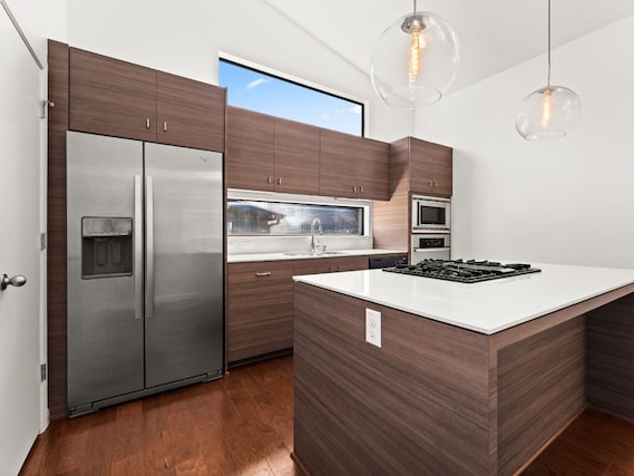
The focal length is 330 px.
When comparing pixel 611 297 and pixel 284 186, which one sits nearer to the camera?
pixel 611 297

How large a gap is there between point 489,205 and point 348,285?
321cm

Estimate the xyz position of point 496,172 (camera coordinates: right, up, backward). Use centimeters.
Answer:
(209, 76, -382)

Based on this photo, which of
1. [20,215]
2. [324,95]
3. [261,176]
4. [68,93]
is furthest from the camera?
[324,95]

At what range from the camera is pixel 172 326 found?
2.40 m

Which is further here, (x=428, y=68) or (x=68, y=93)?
(x=68, y=93)

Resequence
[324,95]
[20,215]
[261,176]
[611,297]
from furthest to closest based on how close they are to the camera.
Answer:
1. [324,95]
2. [261,176]
3. [20,215]
4. [611,297]

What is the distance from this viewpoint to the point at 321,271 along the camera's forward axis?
10.5ft

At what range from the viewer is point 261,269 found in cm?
288

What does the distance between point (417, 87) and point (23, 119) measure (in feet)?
6.33

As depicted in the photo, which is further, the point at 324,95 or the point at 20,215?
the point at 324,95

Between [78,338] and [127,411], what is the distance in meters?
0.56

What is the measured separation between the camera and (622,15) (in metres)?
2.78

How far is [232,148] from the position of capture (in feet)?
9.90

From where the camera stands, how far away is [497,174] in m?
3.81

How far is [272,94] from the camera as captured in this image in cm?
376

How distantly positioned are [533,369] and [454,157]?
10.7 ft

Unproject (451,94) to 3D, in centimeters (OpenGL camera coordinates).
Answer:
(178, 190, -435)

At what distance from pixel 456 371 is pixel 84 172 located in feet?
7.58

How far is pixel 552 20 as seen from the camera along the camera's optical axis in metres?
2.96

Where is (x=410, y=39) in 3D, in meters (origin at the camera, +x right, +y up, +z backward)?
(0.41, 0.86, -1.43)

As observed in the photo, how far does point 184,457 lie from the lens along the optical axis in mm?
1706

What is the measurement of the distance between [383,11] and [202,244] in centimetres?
290
